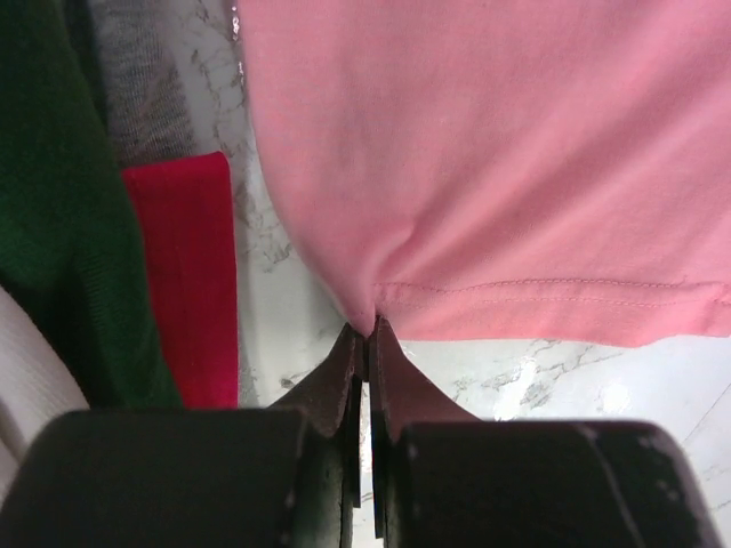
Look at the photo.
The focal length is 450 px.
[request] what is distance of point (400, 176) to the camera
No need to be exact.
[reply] 12 cm
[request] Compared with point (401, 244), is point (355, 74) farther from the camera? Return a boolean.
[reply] False
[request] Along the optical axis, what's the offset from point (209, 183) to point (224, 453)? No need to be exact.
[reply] -8 cm
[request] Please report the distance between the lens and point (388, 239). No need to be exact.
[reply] 13 cm
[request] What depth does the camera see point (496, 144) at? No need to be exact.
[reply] 12 cm
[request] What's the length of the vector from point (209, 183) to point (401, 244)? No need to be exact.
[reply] 6 cm
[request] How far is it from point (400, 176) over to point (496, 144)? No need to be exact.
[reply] 3 cm
